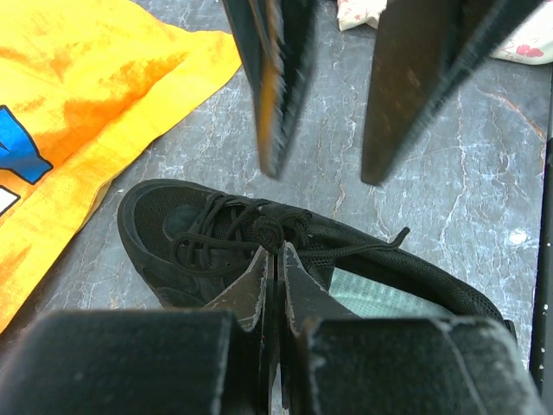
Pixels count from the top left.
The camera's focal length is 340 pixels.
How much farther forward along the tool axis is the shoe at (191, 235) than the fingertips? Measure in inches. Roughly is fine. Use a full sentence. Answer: The remaining forward travel before the fingers are even with the shoe at (191, 235) is 2 inches.
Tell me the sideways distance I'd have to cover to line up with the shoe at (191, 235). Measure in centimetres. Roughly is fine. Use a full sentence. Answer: With respect to the gripper tips, the lateral displacement of the shoe at (191, 235) is 6 centimetres to the left.
